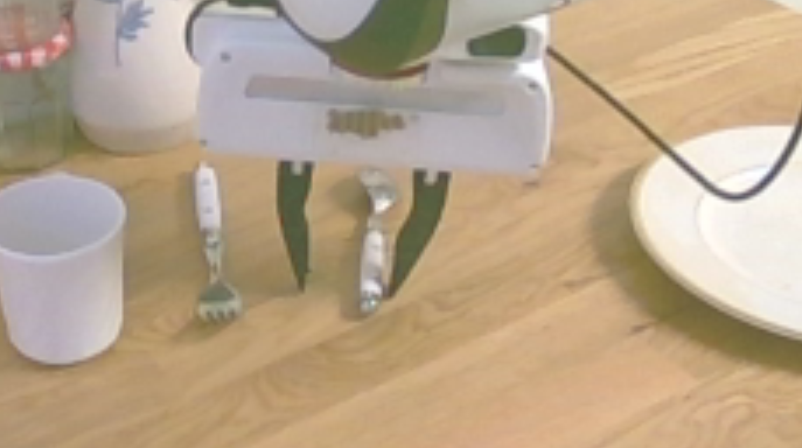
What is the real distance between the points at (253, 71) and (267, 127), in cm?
3.4
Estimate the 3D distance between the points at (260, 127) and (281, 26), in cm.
5.8
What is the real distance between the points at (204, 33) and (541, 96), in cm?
18.5
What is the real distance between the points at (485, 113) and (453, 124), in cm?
1.8
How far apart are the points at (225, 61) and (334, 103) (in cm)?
6.4
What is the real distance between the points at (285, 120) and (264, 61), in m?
0.038
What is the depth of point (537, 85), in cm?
73.2
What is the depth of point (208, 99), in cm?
76.0
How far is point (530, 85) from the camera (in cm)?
73.2
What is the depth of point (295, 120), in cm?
76.4
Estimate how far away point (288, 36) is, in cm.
73.8
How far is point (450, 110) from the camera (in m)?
0.753
